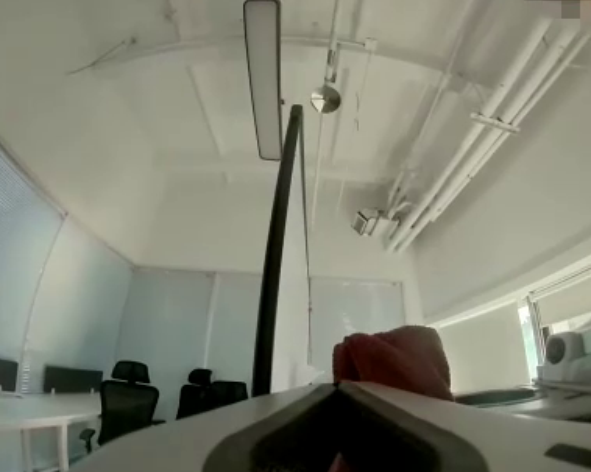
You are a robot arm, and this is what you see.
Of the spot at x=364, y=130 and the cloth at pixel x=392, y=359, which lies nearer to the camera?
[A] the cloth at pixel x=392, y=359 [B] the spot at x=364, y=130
A
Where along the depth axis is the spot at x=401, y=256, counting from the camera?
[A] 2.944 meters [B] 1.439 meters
A
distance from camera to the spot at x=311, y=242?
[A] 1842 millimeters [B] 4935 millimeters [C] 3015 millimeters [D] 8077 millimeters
C
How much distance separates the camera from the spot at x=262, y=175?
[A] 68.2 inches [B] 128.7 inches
B
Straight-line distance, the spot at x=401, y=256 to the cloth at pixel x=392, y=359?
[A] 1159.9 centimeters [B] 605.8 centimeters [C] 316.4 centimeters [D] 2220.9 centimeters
C
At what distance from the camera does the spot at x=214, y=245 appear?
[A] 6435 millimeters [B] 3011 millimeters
B
